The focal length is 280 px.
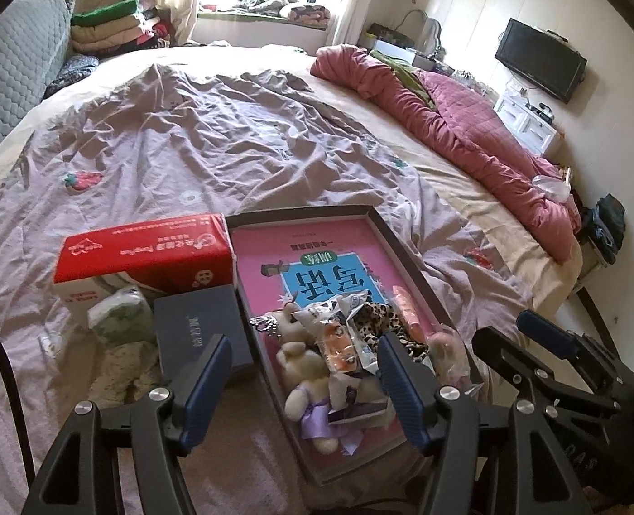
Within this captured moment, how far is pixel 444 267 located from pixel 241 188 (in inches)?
13.35

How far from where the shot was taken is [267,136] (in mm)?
553

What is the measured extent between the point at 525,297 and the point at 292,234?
42.9 centimetres

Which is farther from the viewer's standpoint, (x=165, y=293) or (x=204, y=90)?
(x=204, y=90)

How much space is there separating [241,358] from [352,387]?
0.09 metres

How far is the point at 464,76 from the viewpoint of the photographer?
1961mm

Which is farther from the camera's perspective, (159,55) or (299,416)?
(159,55)

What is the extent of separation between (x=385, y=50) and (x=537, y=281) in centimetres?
289.4

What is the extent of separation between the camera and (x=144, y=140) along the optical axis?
16.98 inches

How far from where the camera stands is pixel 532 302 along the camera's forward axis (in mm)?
407

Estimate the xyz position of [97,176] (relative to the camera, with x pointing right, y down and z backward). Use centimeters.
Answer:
(-38.2, -14.6, -35.9)

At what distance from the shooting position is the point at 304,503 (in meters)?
0.18

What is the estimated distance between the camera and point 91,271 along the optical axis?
7.08 inches

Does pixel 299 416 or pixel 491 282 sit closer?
pixel 299 416

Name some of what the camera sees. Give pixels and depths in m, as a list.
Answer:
- dark blue box (201, 329): 0.204 m
- crumpled lilac sheet (218, 140): 0.495 m
- pink quilt (445, 121): 0.812 m
- dark shallow tray (405, 252): 0.370 m
- plastic packet (346, 338): 0.208 m
- green-white pack (121, 316): 0.183 m

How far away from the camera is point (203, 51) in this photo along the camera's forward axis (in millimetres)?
1087

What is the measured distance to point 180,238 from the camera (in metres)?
0.23

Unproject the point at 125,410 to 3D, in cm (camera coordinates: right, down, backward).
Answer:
(-6.4, 5.1, -6.6)
